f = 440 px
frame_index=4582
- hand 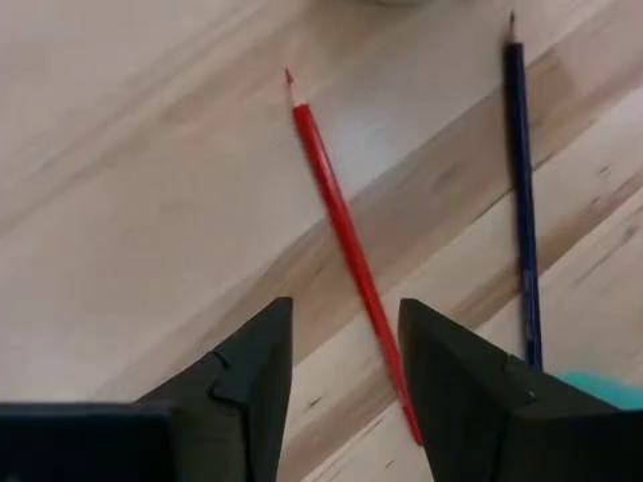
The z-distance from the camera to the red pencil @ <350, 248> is 7 in.
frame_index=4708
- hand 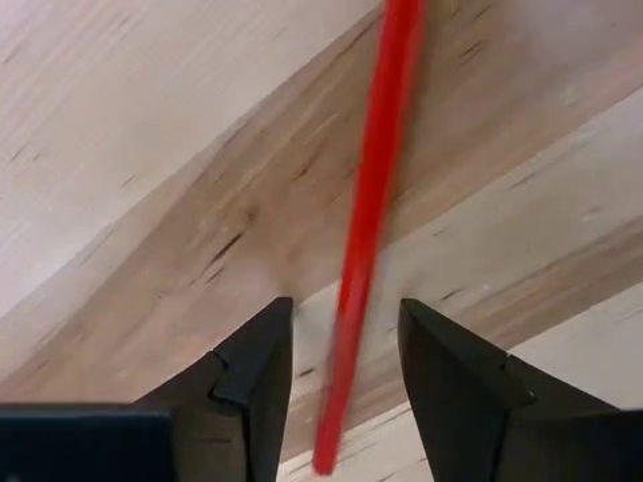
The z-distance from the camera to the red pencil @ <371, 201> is 4 in.
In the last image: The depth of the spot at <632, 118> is 3 in.
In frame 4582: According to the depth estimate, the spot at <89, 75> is 6 in from the camera.
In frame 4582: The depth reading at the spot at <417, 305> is 4 in.
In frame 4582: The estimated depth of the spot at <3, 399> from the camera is 6 in.
